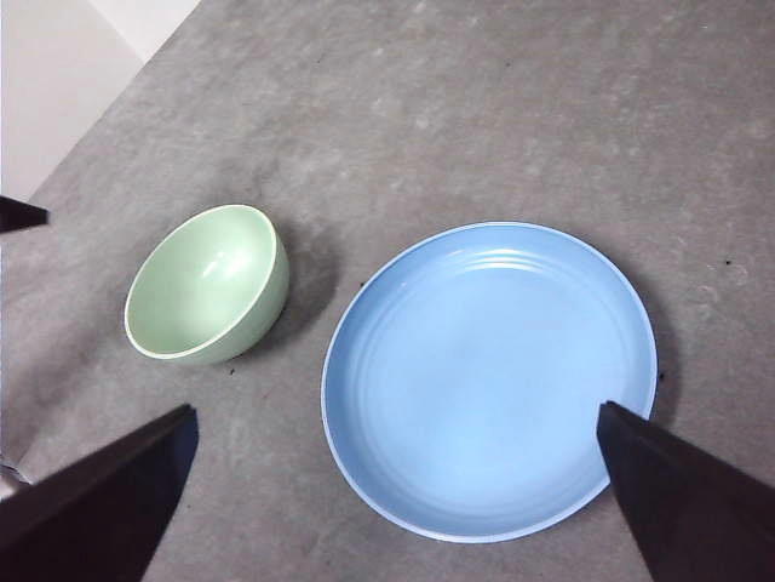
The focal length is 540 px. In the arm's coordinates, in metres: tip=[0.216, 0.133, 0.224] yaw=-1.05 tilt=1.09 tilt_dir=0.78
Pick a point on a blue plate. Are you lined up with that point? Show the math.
Blue plate: at (475, 360)
Where the gripper would land if lowered vertically: (571, 580)
Gap right in the image ≈ -0.034 m
Gap up in the image ≈ 0.123 m
Image right, in the arm's axes = (cos(yaw), sin(yaw)) = (cos(-1.05), sin(-1.05)) = (0.498, -0.867)
Image up, in the arm's axes = (-sin(yaw), cos(yaw)) = (0.867, 0.498)
Move = gap right × image right + gap up × image up = -0.034 × (0.498, -0.867) + 0.123 × (0.867, 0.498) = (0.090, 0.091) m
Goal = tip + move = (0.216, 0.133) + (0.090, 0.091) = (0.306, 0.224) m
Length of the move = √(0.090² + 0.091²) = 0.128 m
Lined up (within 0.02 m)? 0.128 ≥ 0.02, so no
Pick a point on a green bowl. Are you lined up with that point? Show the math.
Green bowl: at (208, 291)
Where the gripper would land if lowered vertically: (571, 580)
Gap right in the image ≈ -0.261 m
Gap up in the image ≈ 0.235 m
Image right, in the arm's axes = (cos(yaw), sin(yaw)) = (cos(-1.05), sin(-1.05)) = (0.498, -0.867)
Image up, in the arm's axes = (-sin(yaw), cos(yaw)) = (0.867, 0.498)
Move = gap right × image right + gap up × image up = -0.261 × (0.498, -0.867) + 0.235 × (0.867, 0.498) = (0.074, 0.343) m
Goal = tip + move = (0.216, 0.133) + (0.074, 0.343) = (0.290, 0.476) m
Length of the move = √(0.074² + 0.343²) = 0.351 m
Lined up (within 0.02 m)? 0.351 ≥ 0.02, so no
